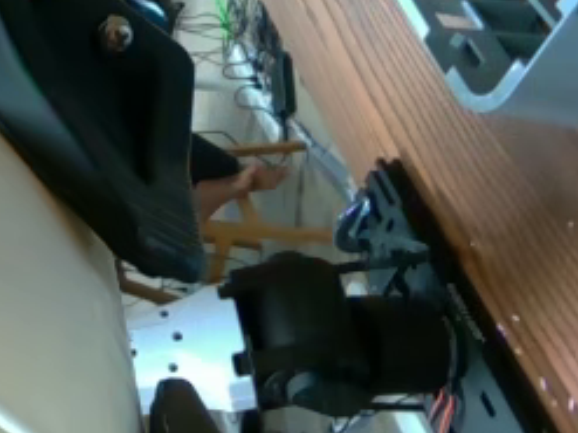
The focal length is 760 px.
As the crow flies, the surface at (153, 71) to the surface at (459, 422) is 16.7 inches.
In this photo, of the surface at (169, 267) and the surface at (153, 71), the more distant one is the surface at (153, 71).
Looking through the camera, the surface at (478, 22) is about 17.3 inches away.
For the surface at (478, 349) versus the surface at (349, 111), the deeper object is the surface at (349, 111).
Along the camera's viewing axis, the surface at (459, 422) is 20.3 inches out.
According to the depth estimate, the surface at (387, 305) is 20.0 inches from the camera.
